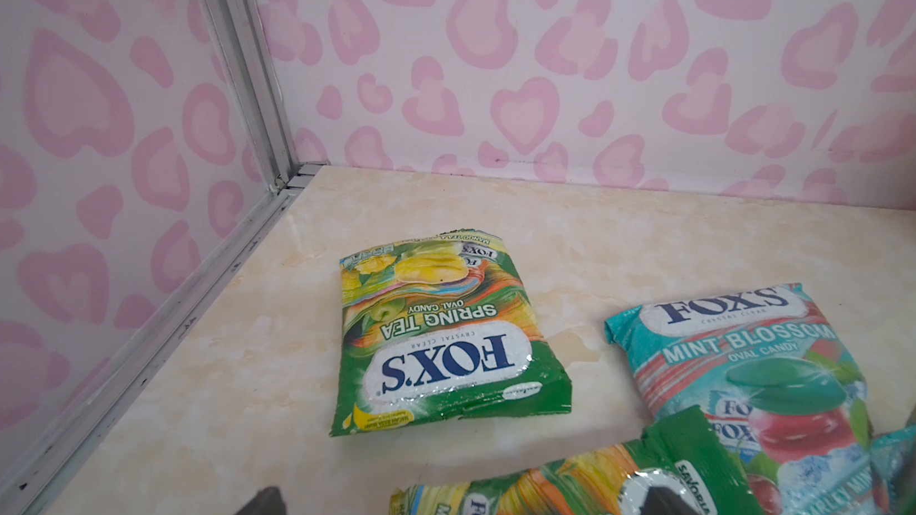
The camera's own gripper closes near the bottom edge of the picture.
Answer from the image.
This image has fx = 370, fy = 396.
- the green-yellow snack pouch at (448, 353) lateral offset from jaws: left 0.6 centimeters
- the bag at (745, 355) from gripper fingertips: 19.9 centimeters
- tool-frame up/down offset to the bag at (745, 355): down 3.6 centimeters
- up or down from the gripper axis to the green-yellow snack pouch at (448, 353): down
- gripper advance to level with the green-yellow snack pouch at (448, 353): 11.8 centimeters
